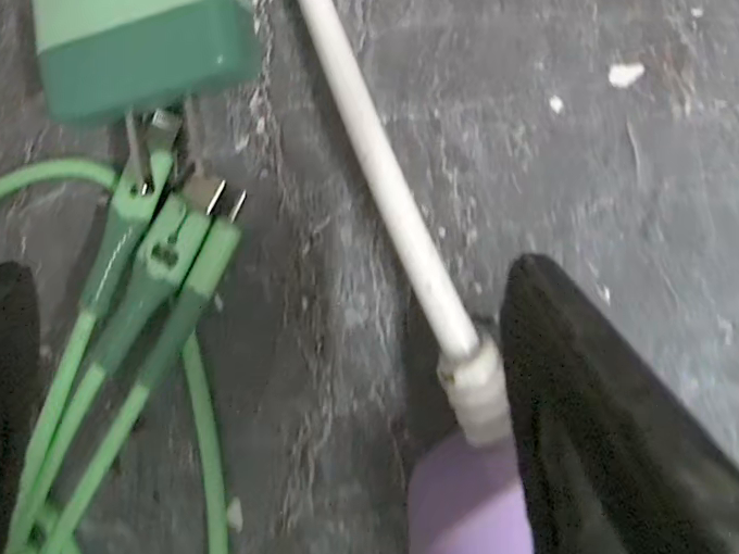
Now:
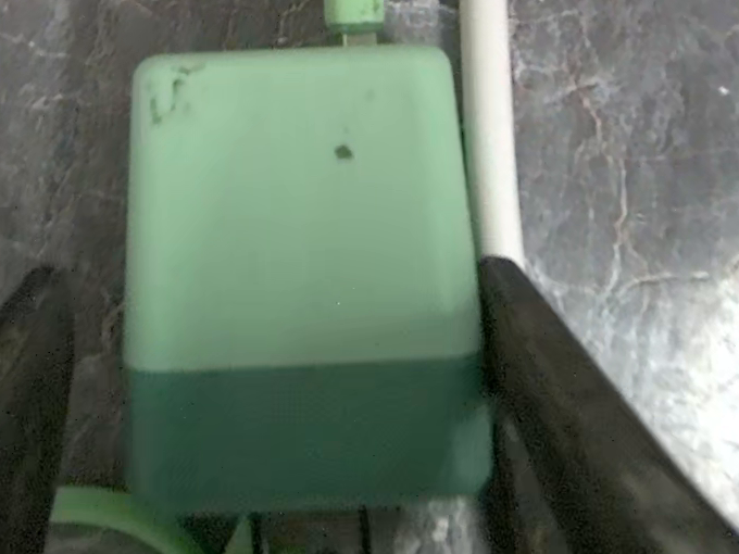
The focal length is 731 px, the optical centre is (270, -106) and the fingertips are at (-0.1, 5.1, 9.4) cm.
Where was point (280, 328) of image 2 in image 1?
[112, 7]
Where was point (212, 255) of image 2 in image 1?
out of view
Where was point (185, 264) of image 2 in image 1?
out of view
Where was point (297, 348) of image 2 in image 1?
[123, 14]
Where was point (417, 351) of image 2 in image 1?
out of view
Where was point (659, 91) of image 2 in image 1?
out of view
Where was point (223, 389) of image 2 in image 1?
[88, 46]
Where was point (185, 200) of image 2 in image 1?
out of view
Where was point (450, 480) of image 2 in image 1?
[221, 65]
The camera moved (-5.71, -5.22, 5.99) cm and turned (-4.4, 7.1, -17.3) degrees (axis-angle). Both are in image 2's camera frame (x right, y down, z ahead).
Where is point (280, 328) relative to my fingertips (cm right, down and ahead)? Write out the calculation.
In image 1: (112, 7)
Lens distortion: small
With the camera's turn undone = (112, 7) rotated by (4.4, -7.1, 17.3) degrees = (-2, -113)
Disparity in y = -113 - 328 = -441 px
Pixels from centre = -113 - (-106) = -7 px
Depth = (focal length * move down - pixels from centre * move ahead) / disparity = (731 * (-5.22) - (-7) * 5.99) / (-441) = (-3815.82 - (-41.93)) / (-441) = -3773.89 / (-441) = 8.6 cm
Right of the camera ≈ 0.1 cm
Down from the camera ≈ 4.8 cm
Offset = (right, down, depth) - fingertips = (0.1, 4.8, 8.6) - (-0.1, 5.1, 9.4) = (0.2, -0.3, -0.8) cm
Between the fingers? yes
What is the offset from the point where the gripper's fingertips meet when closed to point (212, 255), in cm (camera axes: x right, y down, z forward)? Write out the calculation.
In image 1: out of view, so can't triangulate
Depth by eye ≈ 8.5 cm
Right of the camera ≈ -0.7 cm
Down from the camera ≈ 3.9 cm
Offset = (right, down, depth) - fingertips = (-0.7, 3.9, 8.5) - (-0.1, 5.1, 9.4) = (-0.6, -1.2, -0.9) cm
Between the fingers? maybe
